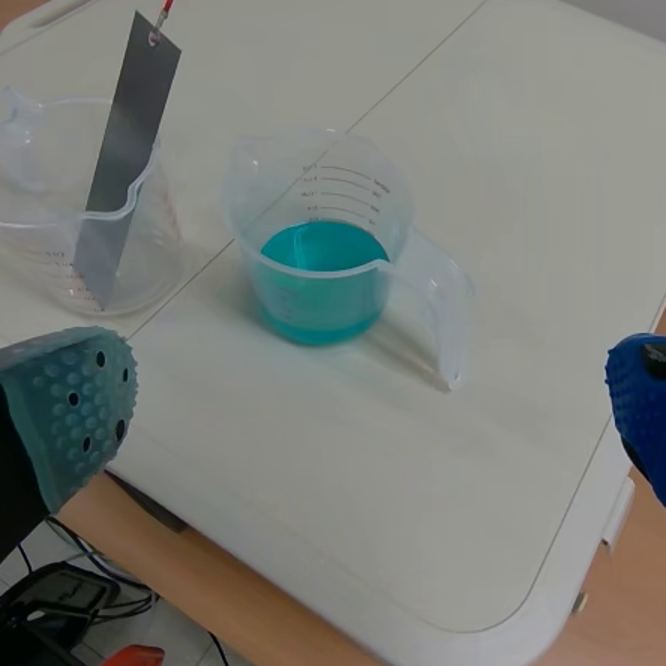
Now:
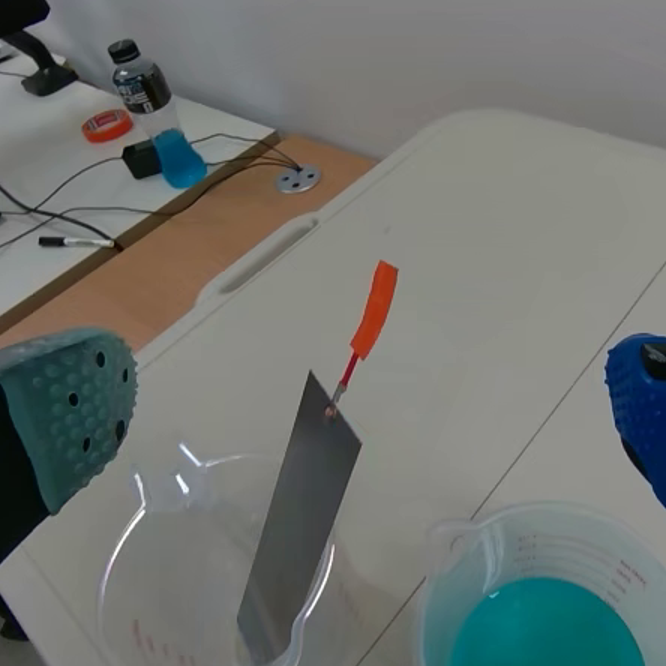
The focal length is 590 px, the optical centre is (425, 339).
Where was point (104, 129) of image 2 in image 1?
out of view
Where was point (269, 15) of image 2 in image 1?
out of view
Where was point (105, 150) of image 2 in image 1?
out of view
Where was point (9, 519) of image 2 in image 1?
on the gripper
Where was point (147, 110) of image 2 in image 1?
out of view
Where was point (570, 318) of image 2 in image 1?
[365, 74]
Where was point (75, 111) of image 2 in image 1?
out of view
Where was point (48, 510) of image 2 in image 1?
on the gripper
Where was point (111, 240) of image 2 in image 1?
out of view
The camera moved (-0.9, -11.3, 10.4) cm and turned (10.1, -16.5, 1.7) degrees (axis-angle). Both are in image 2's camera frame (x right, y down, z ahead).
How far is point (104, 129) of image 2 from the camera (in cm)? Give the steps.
Same point in image 1: out of view, so can't triangulate
Depth by eye ≈ 112.7 cm
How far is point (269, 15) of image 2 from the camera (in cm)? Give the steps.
Same point in image 1: out of view, so can't triangulate
Depth by eye ≈ 87.4 cm
